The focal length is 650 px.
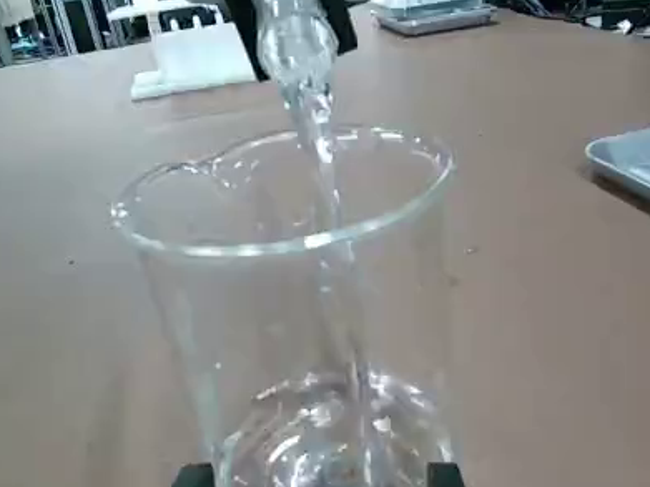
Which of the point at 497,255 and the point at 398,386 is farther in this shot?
the point at 497,255

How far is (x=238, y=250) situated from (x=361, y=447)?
6.4cm

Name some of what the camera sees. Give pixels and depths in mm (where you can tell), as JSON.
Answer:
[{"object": "beaker", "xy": [308, 356]}, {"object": "test tube", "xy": [286, 14], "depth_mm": 200}]

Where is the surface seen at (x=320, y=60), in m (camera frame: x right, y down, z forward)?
(-0.001, -0.055, 0.197)

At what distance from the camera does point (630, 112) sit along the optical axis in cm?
47.0

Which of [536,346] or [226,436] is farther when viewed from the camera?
[536,346]

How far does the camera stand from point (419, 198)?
0.151 m

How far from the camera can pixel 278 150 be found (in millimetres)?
164

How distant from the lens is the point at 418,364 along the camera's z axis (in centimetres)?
19.4

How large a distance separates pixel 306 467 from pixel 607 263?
0.597 feet

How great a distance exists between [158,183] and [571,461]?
0.458 ft

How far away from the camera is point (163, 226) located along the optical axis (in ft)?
0.494

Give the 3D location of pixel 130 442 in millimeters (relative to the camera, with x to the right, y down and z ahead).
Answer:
(-67, 69, 224)

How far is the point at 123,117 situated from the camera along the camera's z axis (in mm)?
716

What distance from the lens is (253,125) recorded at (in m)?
0.598

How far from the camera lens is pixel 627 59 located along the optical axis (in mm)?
622

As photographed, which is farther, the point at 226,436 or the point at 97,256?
the point at 97,256

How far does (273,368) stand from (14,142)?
2.032 feet
